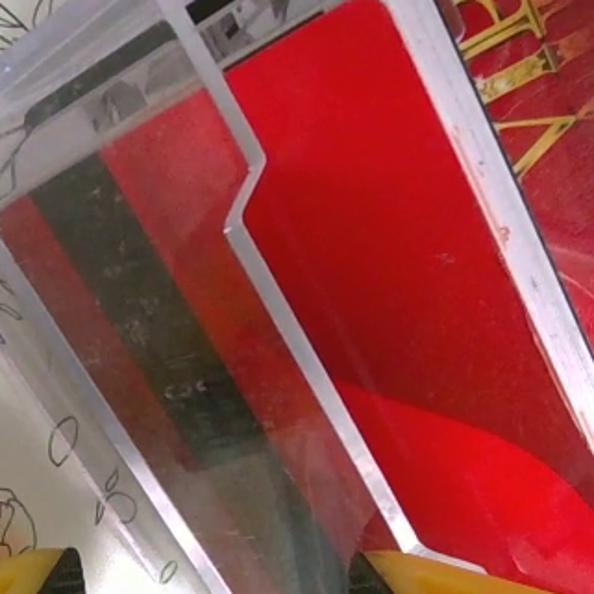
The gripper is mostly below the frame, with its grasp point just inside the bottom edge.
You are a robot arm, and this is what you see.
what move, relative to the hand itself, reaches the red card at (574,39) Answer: 4.6 cm right, 6.4 cm up and 3.1 cm forward in the hand's frame.
